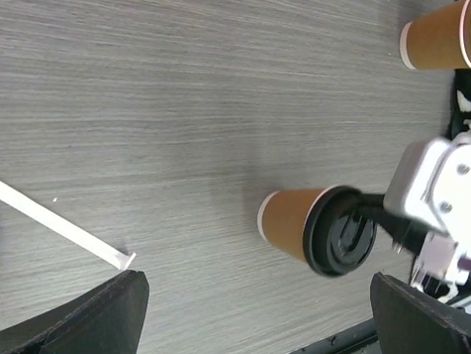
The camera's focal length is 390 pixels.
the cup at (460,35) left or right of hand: right
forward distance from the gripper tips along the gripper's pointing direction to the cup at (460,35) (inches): 15
